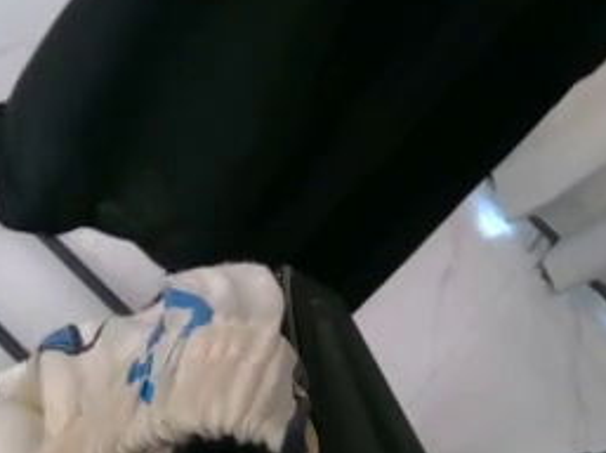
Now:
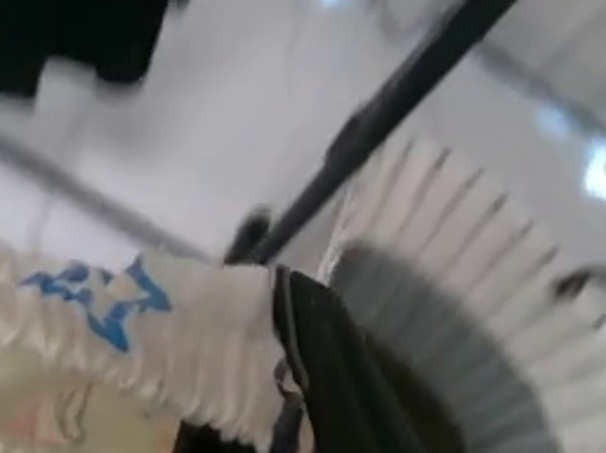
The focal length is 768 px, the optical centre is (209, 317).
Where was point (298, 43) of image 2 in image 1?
[450, 281]
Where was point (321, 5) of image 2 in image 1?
[479, 246]
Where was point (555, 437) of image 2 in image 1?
out of view
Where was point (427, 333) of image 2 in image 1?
out of view
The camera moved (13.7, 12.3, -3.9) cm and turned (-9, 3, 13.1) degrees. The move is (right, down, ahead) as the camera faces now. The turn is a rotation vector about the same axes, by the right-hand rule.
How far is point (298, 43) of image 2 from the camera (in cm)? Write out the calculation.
Same point in image 1: (450, 281)
Lens distortion: small
With the camera's turn undone = (450, 281) rotated by (9, -3, -13.1) degrees = (384, 110)
Disparity in x = 384 - 298 = 86 px
Pixels from centre = 384 - 209 = 175 px
Depth = (focal length × move right - pixels from centre × move ahead) / disparity = (768 × 13.7 - 175 × (-3.9)) / 86 = (10521.6 - (-682.5)) / 86 = 11204.1 / 86 = 130.3 cm
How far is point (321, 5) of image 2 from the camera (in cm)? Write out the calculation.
Same point in image 1: (479, 246)
Lens distortion: small
With the camera's turn undone = (479, 246) rotated by (9, -3, -13.1) degrees = (406, 68)
Disparity in x = 406 - 321 = 85 px
Pixels from centre = 406 - 209 = 197 px
Depth = (focal length × move right - pixels from centre × move ahead) / disparity = (768 × 13.7 - 197 × (-3.9)) / 85 = (10521.6 - (-768.3)) / 85 = 11289.9 / 85 = 132.8 cm
